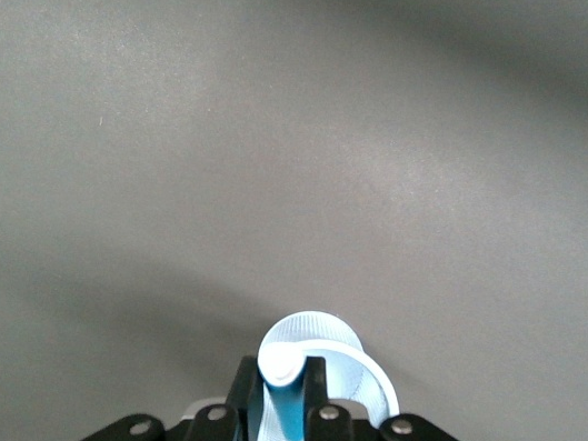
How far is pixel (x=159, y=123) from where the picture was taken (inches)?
about 12.9 inches

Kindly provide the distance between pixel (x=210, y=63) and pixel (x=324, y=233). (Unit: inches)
about 6.1 inches

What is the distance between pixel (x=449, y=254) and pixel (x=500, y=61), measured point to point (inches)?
about 6.0 inches

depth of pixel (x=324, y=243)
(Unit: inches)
about 12.8 inches

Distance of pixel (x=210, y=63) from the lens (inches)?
about 13.0 inches

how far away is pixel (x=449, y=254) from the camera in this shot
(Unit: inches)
about 12.8 inches

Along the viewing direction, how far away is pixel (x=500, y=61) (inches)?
about 12.9 inches

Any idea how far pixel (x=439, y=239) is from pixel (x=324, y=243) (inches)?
about 3.5 inches

